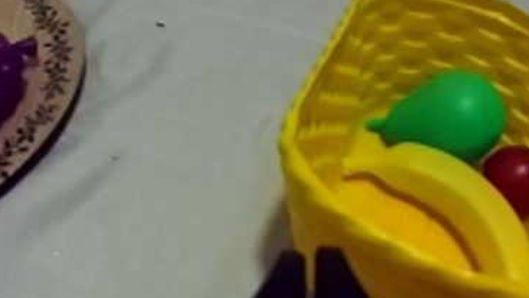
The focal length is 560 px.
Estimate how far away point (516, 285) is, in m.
0.196
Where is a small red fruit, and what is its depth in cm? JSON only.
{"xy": [513, 168], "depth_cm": 33.9}
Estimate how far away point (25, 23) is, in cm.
40.3
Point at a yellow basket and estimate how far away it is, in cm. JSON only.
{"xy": [422, 26], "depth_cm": 36.9}
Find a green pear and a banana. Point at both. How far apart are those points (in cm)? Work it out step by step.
Green pear: pixel (450, 115), depth ≈ 35.0 cm
Banana: pixel (419, 169), depth ≈ 33.8 cm
Gap across the image ≈ 4.0 cm
Depth gap = 35.0 - 33.8 = 1.2 cm
Total distance = √(gap across the image² + depth gap²) = √(4.0² + 1.2²) = 4.2 cm
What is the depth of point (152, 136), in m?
0.356
